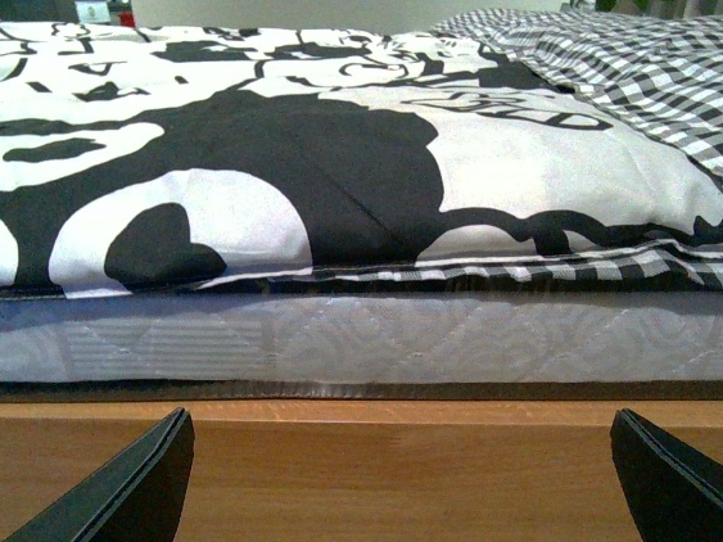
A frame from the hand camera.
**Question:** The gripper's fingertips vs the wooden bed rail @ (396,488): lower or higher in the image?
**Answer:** higher

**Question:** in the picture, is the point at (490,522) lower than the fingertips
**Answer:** yes

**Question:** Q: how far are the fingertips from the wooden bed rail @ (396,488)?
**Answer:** 7.1 inches

